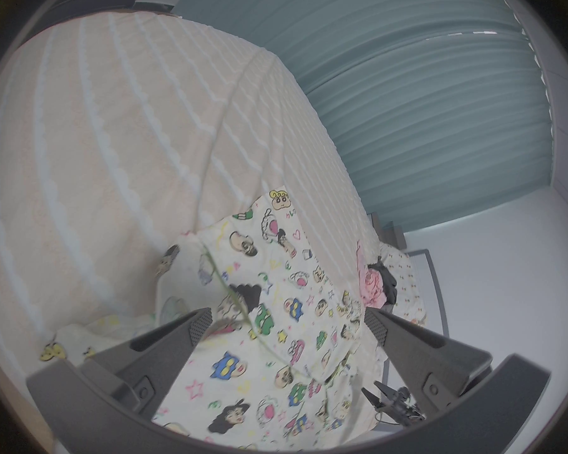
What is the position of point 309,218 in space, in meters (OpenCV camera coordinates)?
(0.068, -0.023, 0.436)

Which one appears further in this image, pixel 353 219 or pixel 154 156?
pixel 353 219

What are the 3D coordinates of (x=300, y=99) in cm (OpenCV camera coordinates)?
(9.1, -71.6, 77.2)

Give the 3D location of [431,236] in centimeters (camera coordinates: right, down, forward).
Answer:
(151.8, 9.1, 132.0)

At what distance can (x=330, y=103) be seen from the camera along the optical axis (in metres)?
1.021

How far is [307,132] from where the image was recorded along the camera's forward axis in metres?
0.658

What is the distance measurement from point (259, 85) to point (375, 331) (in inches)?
25.35

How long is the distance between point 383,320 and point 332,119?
54.85 inches

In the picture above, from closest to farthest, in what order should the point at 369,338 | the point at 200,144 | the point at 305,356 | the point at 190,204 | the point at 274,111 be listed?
the point at 190,204, the point at 200,144, the point at 305,356, the point at 274,111, the point at 369,338

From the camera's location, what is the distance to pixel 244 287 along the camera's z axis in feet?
0.657

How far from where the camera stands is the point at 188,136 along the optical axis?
0.675 ft

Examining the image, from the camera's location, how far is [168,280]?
13.2 centimetres

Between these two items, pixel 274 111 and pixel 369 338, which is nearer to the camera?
pixel 274 111

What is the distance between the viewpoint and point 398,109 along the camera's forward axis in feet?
2.854

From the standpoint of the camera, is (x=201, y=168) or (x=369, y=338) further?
(x=369, y=338)

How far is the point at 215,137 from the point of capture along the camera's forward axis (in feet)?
0.765

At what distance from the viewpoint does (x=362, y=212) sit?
1121 mm

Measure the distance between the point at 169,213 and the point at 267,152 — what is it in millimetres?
265

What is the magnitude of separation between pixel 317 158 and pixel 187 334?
0.706 metres

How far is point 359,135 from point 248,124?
3.741ft

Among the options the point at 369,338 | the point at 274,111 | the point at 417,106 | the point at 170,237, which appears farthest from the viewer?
the point at 417,106

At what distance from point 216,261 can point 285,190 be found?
222 mm

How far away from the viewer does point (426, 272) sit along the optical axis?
109.9 centimetres
